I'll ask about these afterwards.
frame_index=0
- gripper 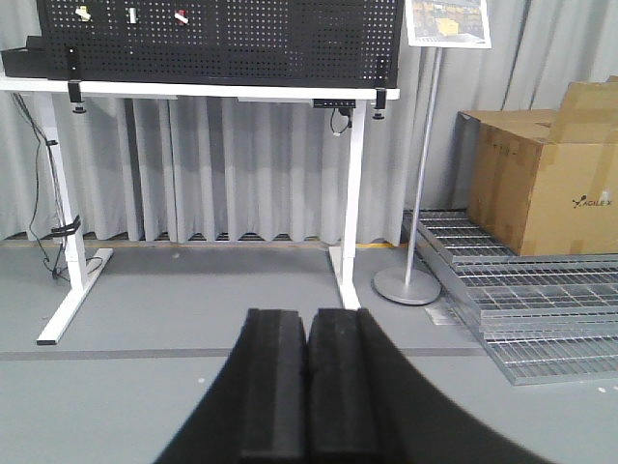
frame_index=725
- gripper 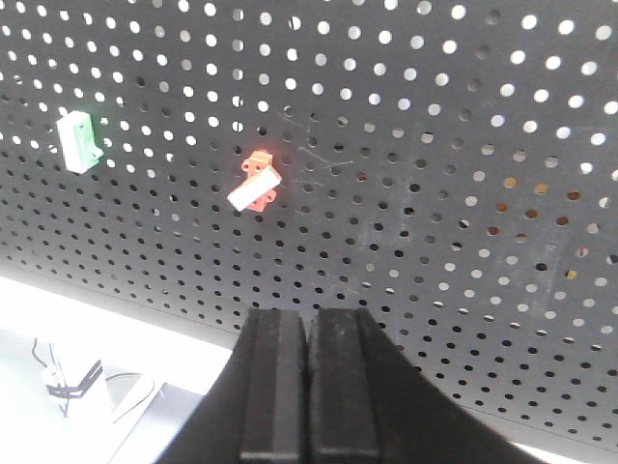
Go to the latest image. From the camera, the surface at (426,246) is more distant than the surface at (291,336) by 20 centimeters.
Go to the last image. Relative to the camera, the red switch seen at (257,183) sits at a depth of 29 centimeters.
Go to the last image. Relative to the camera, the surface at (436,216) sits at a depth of 29 centimeters.
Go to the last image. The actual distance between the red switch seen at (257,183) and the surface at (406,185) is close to 9 centimeters.
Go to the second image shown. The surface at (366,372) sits 8 centimeters from the camera.
